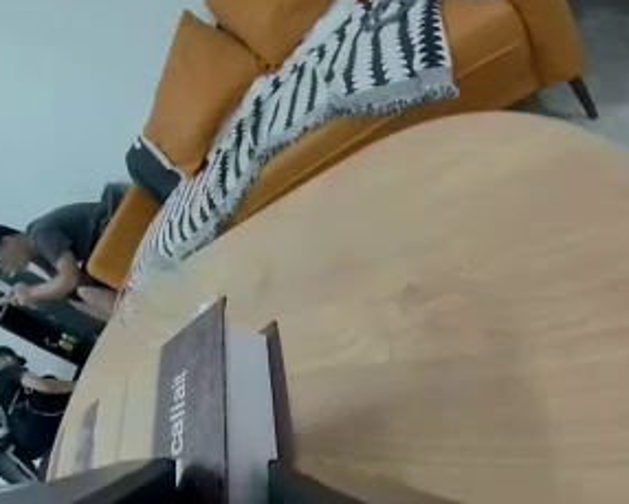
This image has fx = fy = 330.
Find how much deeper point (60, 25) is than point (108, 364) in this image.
~47.8 centimeters
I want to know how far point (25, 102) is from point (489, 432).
~213.7 centimeters
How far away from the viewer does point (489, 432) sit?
~13.5 centimeters
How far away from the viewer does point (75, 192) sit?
~178.5 centimeters
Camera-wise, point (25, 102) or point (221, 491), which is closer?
point (221, 491)
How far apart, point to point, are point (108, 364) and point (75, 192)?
~175.6 centimeters
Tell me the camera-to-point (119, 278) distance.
~134.3 centimeters
